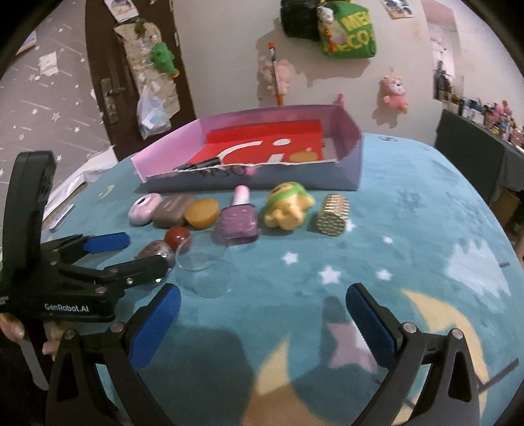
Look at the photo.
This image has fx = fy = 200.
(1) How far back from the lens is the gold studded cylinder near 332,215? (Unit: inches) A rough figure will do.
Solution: Roughly 6 inches from the viewpoint.
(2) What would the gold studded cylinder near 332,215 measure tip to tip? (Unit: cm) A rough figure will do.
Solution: My estimate is 4 centimetres.
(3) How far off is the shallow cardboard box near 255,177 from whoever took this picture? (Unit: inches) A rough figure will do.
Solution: Roughly 9 inches.
